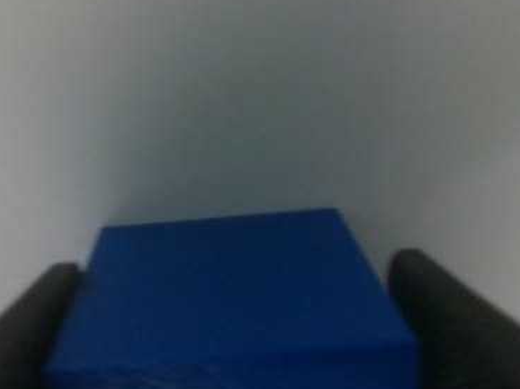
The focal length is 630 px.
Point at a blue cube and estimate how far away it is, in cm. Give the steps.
Location: (235, 305)
Edges: (75, 303), (391, 303)
Apparent size = 391 − 75 = 316 px
True size ≈ 5.2 cm
Depth = focal length × true size ÷ apparent size = 630 × 5.2 ÷ 316 = 10.4 cm
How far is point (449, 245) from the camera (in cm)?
13.6
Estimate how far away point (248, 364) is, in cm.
9.1
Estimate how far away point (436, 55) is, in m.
0.128
